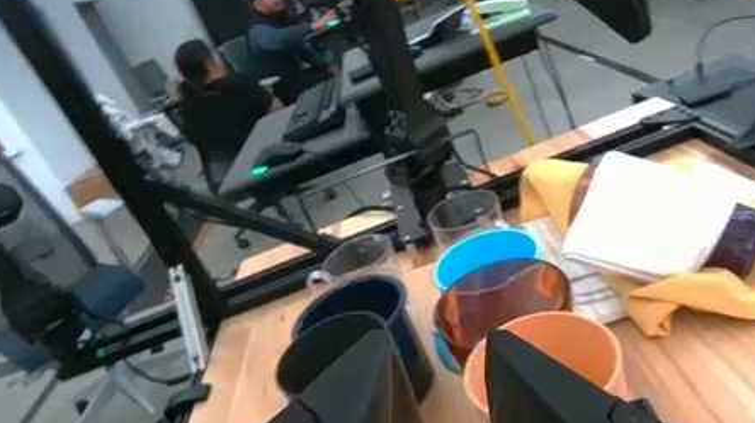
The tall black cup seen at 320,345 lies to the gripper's left.
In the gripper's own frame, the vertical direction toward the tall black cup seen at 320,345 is down.
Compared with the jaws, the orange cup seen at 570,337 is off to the right.
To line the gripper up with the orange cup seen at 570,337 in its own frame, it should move 84 mm right and 86 mm down.
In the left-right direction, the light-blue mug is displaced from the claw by 70 mm right.
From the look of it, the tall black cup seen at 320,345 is 374 mm from the camera.
